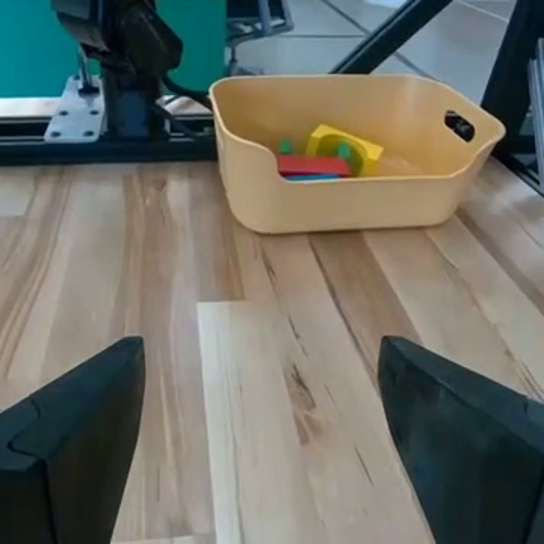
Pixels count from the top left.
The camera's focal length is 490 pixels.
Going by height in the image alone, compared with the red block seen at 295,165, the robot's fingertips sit lower.
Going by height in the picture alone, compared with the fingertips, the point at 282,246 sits higher.
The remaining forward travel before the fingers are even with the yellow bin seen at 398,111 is 37.1 cm.
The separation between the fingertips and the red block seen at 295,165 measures 31.5 cm.
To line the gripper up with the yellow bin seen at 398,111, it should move 14.8 cm to the right and 4.5 cm up.
